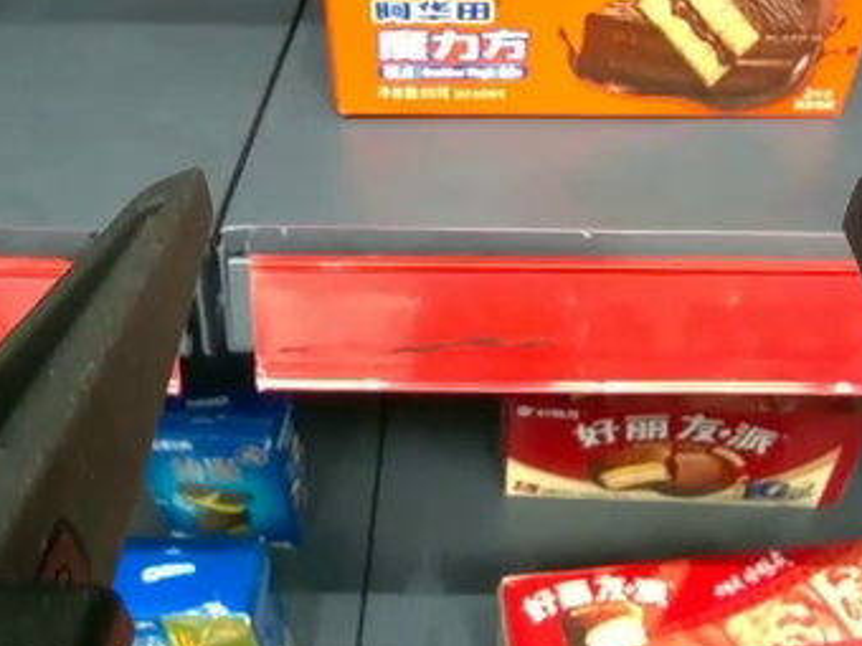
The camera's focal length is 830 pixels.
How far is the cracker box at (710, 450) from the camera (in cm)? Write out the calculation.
Real size ≈ 25.9 cm
Endpoints: (504, 446), (859, 453)
Size in pixels = √((859 − 504)² + (453 − 446)²) = 355 px
Distance from the camera = focal length × real size / size in pixels = 830 × 25.9 / 355 = 60.6 cm
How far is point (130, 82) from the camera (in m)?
0.316
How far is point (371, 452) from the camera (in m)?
0.663
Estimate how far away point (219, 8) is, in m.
0.364
